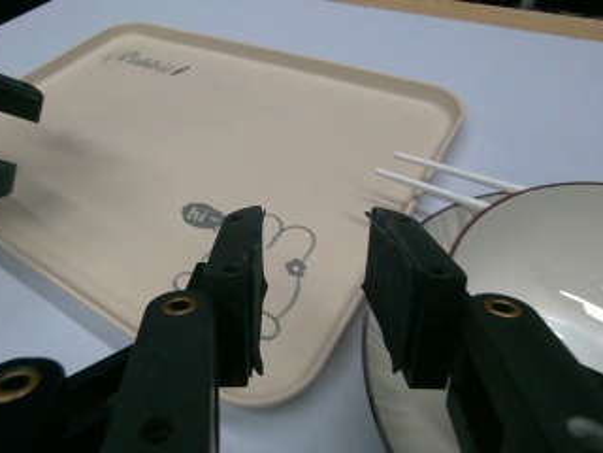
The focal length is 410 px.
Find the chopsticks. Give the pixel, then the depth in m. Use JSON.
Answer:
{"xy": [458, 170], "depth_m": 0.259}

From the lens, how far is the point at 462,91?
327 millimetres

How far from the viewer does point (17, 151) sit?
0.314 m

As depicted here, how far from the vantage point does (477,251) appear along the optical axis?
0.497 ft

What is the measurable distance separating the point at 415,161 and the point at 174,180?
0.531 feet

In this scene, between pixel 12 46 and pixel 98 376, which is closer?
pixel 98 376

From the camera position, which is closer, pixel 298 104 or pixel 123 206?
pixel 123 206

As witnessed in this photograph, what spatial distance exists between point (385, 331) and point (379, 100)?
0.867 feet

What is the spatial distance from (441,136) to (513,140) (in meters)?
0.048

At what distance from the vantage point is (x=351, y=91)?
0.333 m

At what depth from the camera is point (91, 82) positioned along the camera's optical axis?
0.378 metres

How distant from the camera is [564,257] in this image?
6.78 inches

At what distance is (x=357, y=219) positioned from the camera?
245 mm

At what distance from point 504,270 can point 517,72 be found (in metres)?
0.241

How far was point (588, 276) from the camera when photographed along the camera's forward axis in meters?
0.176

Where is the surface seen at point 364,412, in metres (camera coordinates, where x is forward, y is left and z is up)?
(0.179, -0.027, -0.081)

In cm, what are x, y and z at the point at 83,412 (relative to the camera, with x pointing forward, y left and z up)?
(6.0, 3.3, -2.8)

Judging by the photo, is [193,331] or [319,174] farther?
[319,174]
